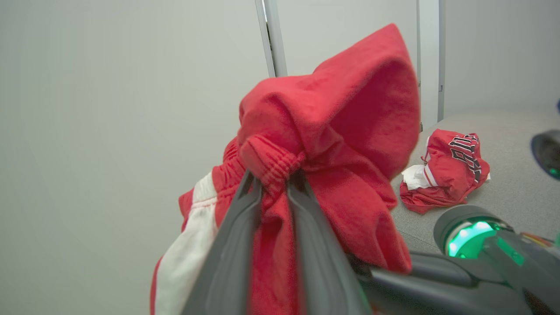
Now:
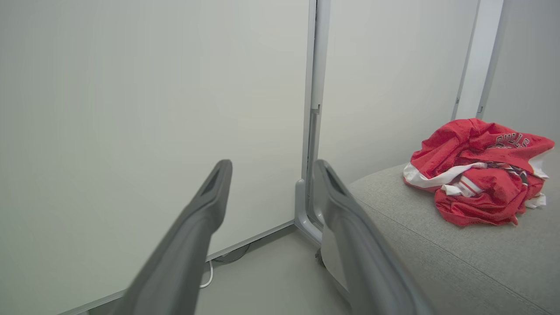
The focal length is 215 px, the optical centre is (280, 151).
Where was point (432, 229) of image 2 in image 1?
[400, 220]
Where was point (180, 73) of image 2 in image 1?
[162, 128]
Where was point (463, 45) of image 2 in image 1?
[413, 33]
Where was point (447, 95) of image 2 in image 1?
hidden
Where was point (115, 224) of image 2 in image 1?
[132, 273]
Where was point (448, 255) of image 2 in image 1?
[414, 240]
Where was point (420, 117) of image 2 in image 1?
hidden
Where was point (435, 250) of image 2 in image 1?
[404, 238]
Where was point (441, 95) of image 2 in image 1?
hidden
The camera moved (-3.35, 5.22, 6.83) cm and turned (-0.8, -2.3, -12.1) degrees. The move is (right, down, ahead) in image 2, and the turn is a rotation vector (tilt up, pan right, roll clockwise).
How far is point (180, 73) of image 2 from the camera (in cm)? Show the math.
Match in image 1: (162, 128)
Lens distortion: small
Without the rotation = (162, 128) rotated by (0.8, 2.3, 12.1) degrees = (180, 103)
Parallax in y = 103 - 73 = 30 px
Pixels from centre = 103 - 151 = -48 px
Depth = (focal length * move down - pixels from centre * move ahead) / parallax = (215 * 5.22 - (-48) * 6.83) / 30 = (1122.3 - (-327.84)) / 30 = 1450.14 / 30 = 48.3 cm
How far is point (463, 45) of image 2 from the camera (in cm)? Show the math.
Match in image 1: (413, 33)
Lens distortion: too large to triangulate
Estimated depth ≈ 112.1 cm
